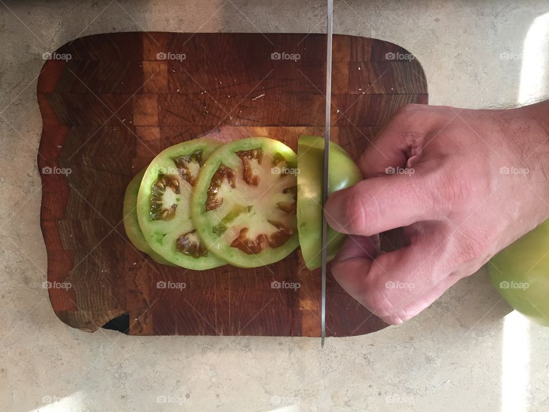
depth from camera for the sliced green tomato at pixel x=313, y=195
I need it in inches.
The sliced green tomato at pixel x=313, y=195 sits 15.8 inches from the camera.

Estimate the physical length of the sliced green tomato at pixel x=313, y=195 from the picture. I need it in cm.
The true length of the sliced green tomato at pixel x=313, y=195, not its pixel size, is 8.3 centimeters.

